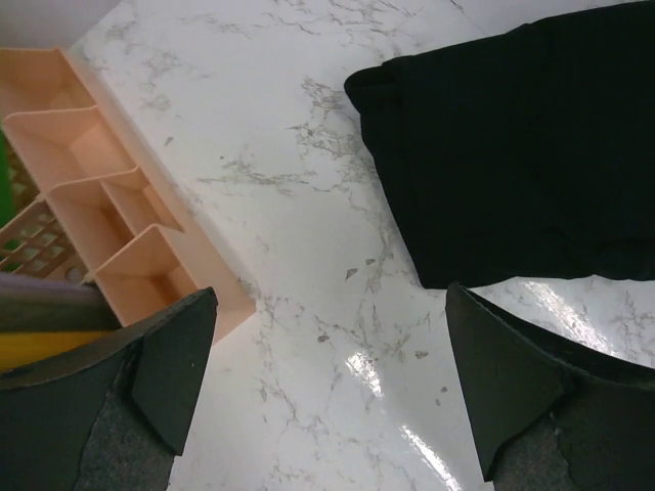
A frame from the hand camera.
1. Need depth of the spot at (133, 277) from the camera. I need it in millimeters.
Approximately 338 millimeters
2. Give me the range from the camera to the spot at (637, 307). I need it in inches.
Approximately 12.5 inches
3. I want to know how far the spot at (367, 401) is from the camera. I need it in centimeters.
Approximately 34.1 centimeters
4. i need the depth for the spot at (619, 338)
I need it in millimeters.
Approximately 318 millimeters
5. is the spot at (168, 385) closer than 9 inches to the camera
Yes
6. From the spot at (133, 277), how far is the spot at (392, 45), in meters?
Approximately 0.317 meters
